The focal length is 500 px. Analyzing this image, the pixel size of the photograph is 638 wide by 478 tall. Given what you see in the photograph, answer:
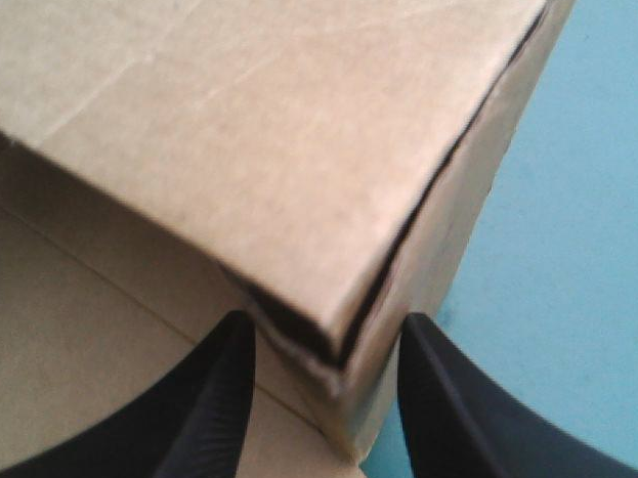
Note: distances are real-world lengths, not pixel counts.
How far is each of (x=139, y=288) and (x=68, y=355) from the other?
1.85 inches

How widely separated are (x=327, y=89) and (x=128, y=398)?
22.1 cm

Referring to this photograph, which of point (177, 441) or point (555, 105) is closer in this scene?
point (177, 441)

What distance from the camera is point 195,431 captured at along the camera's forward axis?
2.86 inches

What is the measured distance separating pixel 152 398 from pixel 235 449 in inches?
1.23

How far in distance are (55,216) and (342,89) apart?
0.865ft

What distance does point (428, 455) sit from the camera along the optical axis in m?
0.096

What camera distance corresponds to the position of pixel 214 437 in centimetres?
8.5

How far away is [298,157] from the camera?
0.078 metres

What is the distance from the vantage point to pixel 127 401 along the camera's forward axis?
10.00 inches

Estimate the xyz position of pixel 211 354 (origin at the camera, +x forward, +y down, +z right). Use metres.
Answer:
(0.096, 0.022, -0.020)

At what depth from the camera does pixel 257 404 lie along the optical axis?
249mm

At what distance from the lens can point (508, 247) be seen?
10.94 inches

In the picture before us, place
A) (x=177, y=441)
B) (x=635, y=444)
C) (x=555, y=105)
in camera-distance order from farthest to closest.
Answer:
1. (x=555, y=105)
2. (x=635, y=444)
3. (x=177, y=441)

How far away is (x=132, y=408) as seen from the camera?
0.079m

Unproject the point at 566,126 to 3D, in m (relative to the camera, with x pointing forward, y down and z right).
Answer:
(0.307, -0.069, 0.151)

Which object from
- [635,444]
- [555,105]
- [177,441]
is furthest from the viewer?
[555,105]

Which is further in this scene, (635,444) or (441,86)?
(635,444)

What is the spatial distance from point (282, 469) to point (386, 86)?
0.675 feet

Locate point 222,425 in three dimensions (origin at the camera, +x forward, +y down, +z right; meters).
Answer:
(0.092, 0.033, -0.017)

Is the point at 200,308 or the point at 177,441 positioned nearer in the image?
the point at 177,441

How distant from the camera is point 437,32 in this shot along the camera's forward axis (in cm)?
8.7
